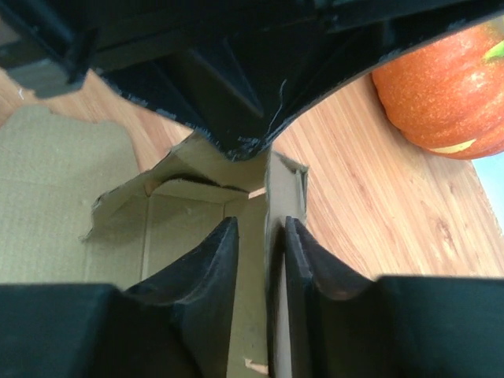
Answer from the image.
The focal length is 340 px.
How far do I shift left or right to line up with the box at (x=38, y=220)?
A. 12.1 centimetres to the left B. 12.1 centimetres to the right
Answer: A
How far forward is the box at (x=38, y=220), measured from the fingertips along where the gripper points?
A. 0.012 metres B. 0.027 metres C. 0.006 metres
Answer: B
